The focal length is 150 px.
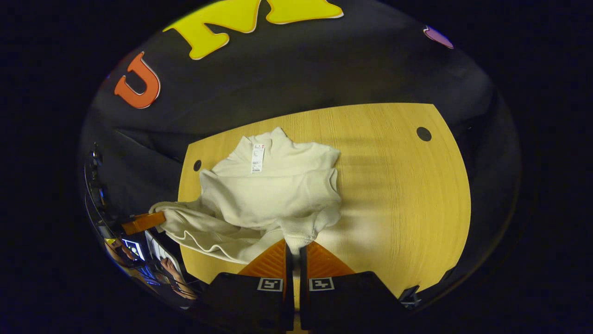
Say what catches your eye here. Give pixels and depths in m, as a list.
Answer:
- black cloth wall (287,79): 0.334 m

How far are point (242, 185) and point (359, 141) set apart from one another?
369 millimetres

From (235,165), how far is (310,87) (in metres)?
0.365

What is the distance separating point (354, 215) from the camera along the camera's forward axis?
325 mm

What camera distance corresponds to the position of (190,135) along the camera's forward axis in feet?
1.826

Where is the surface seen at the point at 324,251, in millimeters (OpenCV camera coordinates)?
(23, 79, 111)

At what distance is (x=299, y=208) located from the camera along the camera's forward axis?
1.148 ft

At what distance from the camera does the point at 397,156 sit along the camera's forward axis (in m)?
0.339

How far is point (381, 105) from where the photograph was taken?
0.406 metres

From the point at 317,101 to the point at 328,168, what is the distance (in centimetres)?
25.3

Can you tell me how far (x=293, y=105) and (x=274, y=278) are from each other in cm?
50.1

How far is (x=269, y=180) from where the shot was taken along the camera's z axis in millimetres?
407

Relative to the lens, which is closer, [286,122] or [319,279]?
[319,279]

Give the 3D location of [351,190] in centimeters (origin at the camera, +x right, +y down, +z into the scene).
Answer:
(13.3, 5.4, 34.8)

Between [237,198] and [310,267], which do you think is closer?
[310,267]

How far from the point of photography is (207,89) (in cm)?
32.1

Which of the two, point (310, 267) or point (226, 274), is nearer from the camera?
point (226, 274)

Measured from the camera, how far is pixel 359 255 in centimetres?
28.3
